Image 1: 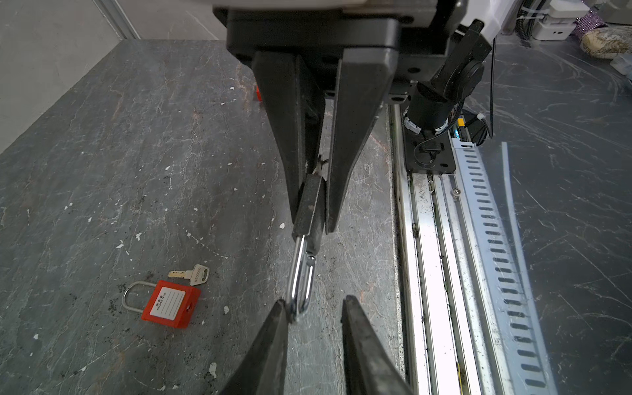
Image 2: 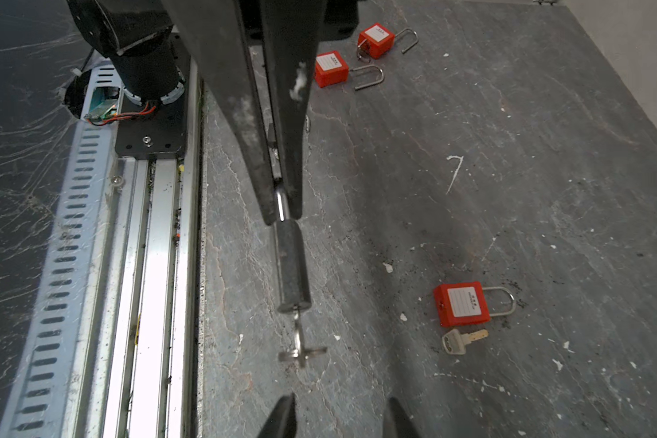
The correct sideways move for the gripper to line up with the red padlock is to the right.
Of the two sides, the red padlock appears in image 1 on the left.
